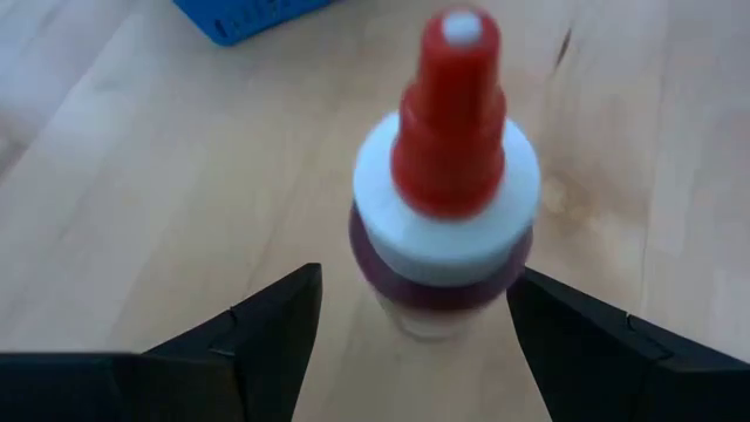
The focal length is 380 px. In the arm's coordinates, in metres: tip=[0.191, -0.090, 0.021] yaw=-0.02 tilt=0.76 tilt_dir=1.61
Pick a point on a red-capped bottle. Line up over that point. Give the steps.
Red-capped bottle: pixel (445, 189)
Spot straight below the gripper: (413, 281)
Error right in the image ≈ 0.003 m
Error up in the image ≈ -0.002 m
Image right, in the arm's axes = (cos(yaw), sin(yaw)) = (cos(-0.02), sin(-0.02)) = (1.000, -0.020)
Image up, in the arm's axes = (-sin(yaw), cos(yaw)) = (0.020, 1.000)
Move = error right * image right + error up * image up = 0.003 * (1.000, -0.020) + (-0.002) * (0.020, 1.000) = (0.003, -0.002) m
New position = tip + move = (0.191, -0.090) + (0.003, -0.002) = (0.194, -0.092) m
Distance to move = sqrt(0.003^2 + (-0.002)^2) = 0.004 m
Lined up already (within 0.02 m)? 0.004 < 0.02, so yes
